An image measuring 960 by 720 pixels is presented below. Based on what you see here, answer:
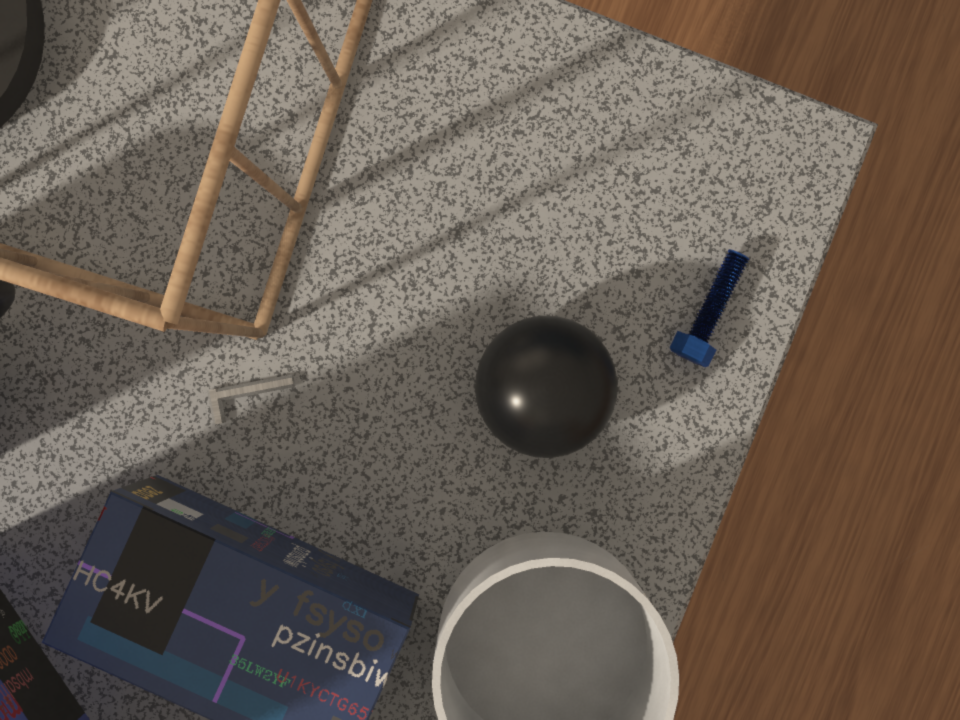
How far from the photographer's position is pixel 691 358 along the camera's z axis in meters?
0.598

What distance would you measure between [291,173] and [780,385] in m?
0.943

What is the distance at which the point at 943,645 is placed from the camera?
147.0cm

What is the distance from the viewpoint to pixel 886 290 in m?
1.470

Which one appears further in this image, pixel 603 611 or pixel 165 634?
pixel 603 611

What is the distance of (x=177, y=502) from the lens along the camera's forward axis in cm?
57.1

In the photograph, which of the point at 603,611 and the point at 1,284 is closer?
the point at 1,284

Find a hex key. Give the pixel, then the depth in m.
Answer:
(243, 392), 0.608 m

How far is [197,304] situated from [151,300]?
0.063 ft

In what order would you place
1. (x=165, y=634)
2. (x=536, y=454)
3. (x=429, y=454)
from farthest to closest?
(x=429, y=454) > (x=536, y=454) > (x=165, y=634)

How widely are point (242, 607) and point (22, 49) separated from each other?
242 millimetres

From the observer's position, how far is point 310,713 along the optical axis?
1.750ft

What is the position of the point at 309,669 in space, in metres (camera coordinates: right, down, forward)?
(-0.062, 0.112, 0.533)

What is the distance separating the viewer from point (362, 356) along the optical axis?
613mm

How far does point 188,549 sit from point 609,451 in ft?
0.594

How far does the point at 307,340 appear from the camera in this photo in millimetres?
613

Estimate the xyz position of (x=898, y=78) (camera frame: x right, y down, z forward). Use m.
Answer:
(0.419, -0.282, 1.470)

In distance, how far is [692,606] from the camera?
4.822 feet

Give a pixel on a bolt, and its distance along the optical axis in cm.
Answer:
(710, 312), 60.2 cm
